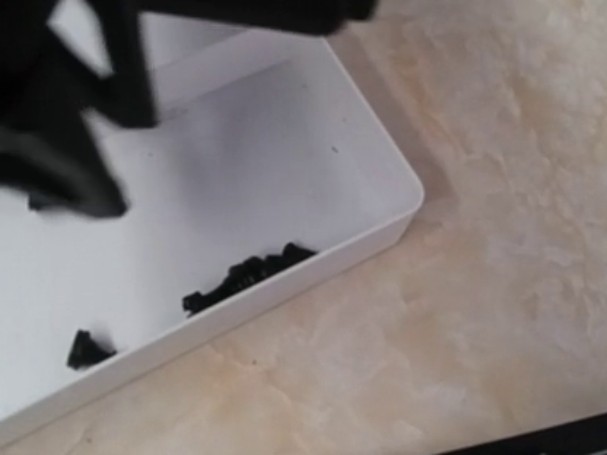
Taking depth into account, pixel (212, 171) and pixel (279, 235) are 0.040 metres apart.
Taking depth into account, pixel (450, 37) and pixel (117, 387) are 0.224 metres apart.
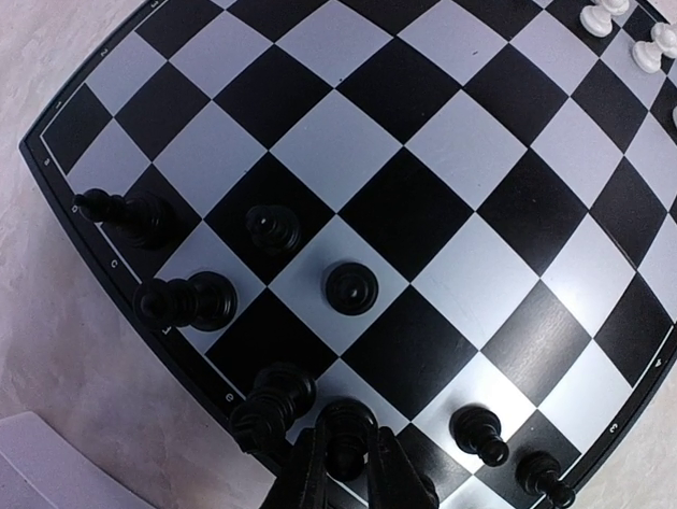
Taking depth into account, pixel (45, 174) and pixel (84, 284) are 0.052 metres apart.
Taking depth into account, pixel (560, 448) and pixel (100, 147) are 0.209 metres apart.
